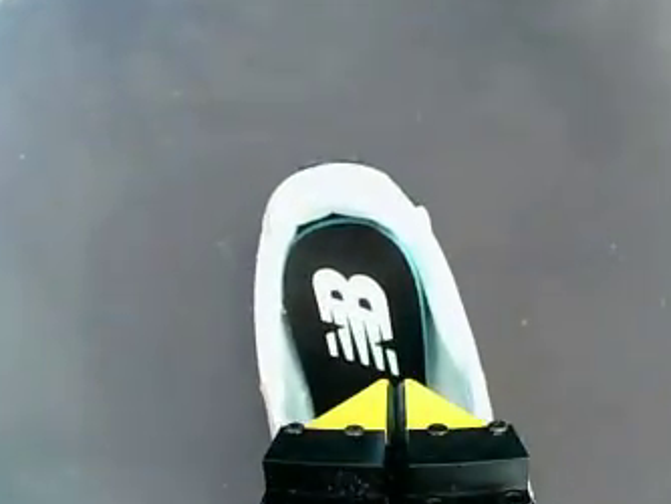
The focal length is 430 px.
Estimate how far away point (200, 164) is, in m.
0.269
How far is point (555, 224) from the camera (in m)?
0.263
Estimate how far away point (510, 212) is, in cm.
26.4
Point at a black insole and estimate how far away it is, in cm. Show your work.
Position in the image: (353, 299)
Endpoints: (290, 327), (418, 287)
Size in pixels = sqrt((418 - 290)^2 + (327 - 287)^2) = 134 px
Actual size ≈ 5.6 cm
Distance = focal length * actual size / size in pixels = 430 * 5.6 / 134 = 18.0 cm
